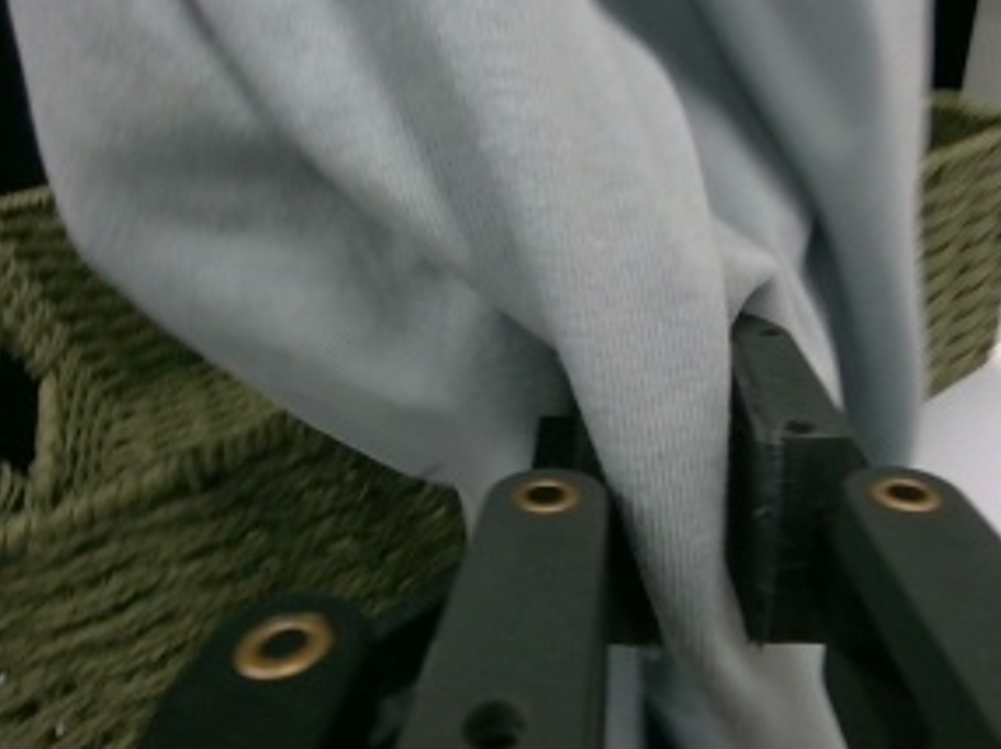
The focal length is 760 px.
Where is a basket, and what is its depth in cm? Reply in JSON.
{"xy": [981, 138], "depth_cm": 28.0}
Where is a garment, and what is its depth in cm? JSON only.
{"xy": [456, 145], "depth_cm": 7.6}
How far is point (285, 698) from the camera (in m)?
0.053
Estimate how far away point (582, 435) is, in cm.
9.0
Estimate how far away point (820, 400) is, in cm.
8.3
